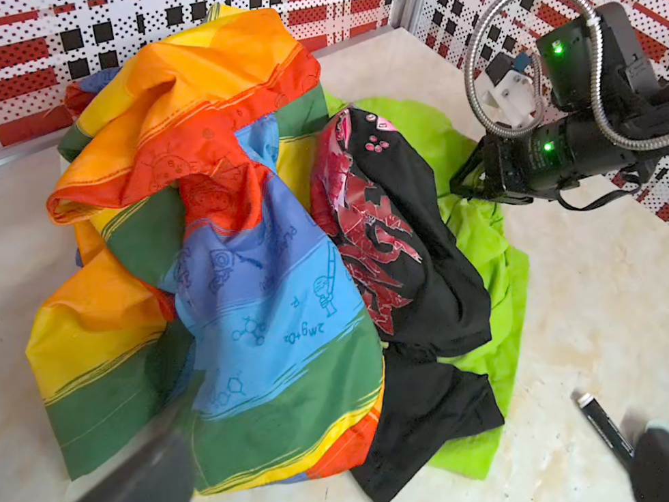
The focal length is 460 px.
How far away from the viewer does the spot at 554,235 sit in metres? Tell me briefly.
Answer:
Maybe 0.535m.
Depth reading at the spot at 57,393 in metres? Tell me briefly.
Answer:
0.304m from the camera.
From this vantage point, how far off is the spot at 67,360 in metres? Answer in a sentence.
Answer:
I'd estimate 0.305m.
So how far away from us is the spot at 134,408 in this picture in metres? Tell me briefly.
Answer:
Maybe 0.331m.
